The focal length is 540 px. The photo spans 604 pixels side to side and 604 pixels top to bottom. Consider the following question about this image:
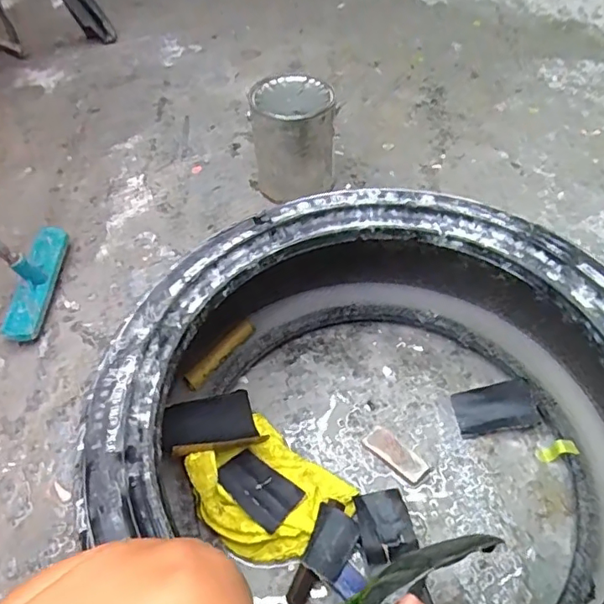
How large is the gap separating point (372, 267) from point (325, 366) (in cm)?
18.2

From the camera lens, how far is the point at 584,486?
0.708 metres

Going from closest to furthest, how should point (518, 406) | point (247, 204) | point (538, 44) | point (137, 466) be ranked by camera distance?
point (137, 466) → point (518, 406) → point (247, 204) → point (538, 44)

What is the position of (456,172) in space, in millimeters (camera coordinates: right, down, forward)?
(335, -280, 1167)

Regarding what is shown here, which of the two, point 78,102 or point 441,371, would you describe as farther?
point 78,102

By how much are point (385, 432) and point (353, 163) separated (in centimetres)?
66.0

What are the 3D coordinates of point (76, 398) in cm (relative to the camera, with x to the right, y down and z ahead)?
(-35.9, 15.3, 85.9)

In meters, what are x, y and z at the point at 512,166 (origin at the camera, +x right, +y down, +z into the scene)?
(0.457, -0.295, 1.175)

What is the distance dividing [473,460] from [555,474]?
0.112 metres

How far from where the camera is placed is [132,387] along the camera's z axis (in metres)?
0.588

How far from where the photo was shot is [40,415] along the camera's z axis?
84.1cm

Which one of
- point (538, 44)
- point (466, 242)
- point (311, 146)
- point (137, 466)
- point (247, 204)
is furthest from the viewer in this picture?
point (538, 44)

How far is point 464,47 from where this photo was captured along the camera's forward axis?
151.5 centimetres

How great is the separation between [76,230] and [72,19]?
775 mm

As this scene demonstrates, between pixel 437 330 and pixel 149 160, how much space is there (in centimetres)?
77.2

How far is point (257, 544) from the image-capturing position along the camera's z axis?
70.1 centimetres

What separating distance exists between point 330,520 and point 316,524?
0.065 feet

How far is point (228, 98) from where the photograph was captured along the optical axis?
1.397 m

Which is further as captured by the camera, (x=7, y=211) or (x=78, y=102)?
(x=78, y=102)

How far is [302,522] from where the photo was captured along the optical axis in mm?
710

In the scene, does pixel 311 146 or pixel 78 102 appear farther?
pixel 78 102

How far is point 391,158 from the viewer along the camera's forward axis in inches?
47.87

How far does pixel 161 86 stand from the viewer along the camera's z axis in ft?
4.710
